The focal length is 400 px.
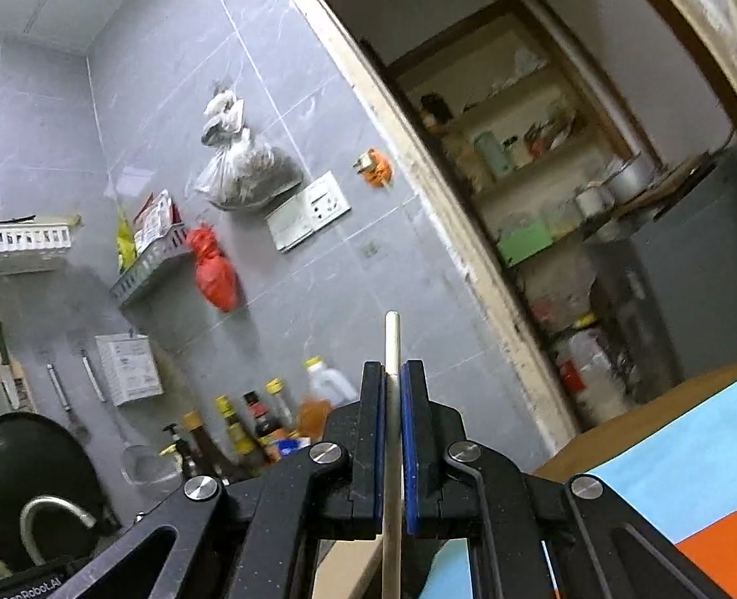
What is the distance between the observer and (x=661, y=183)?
0.937 meters

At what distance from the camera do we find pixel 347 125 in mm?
712

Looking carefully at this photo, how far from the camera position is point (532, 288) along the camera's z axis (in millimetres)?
1858

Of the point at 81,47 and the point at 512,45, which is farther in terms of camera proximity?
the point at 512,45

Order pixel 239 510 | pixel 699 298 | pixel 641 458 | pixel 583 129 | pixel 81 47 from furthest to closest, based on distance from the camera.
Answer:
pixel 583 129 > pixel 81 47 > pixel 699 298 > pixel 641 458 > pixel 239 510

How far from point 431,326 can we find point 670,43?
1121 millimetres

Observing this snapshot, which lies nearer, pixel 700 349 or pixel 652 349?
pixel 700 349

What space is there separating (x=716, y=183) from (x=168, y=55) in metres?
1.563

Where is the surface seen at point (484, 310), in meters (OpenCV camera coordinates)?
(0.203, 0.020, 0.683)

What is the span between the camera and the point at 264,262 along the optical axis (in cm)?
81.5

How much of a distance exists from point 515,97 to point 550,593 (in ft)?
7.078

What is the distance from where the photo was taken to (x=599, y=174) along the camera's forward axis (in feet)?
5.561

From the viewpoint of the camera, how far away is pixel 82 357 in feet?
2.375

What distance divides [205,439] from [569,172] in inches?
75.57

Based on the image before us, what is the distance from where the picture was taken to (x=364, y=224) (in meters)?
0.729

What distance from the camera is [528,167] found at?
5.735 feet

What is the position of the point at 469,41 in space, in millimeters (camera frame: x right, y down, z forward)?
(520, -1347, 1737)

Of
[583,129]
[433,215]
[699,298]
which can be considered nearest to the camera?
[433,215]

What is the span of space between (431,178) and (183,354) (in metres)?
0.730

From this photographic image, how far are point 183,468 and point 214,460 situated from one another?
0.109 meters

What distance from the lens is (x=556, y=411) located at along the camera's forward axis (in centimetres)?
66.6

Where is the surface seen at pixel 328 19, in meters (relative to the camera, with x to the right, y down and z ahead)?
(-0.092, -0.590, 0.696)

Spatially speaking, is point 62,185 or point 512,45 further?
point 512,45
